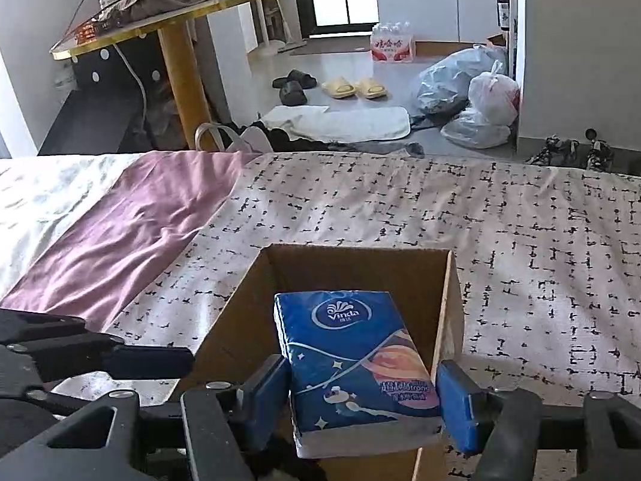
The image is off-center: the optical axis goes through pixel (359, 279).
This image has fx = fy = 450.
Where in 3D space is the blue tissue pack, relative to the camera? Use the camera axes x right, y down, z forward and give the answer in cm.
(0.0, 3.9, 13.0)
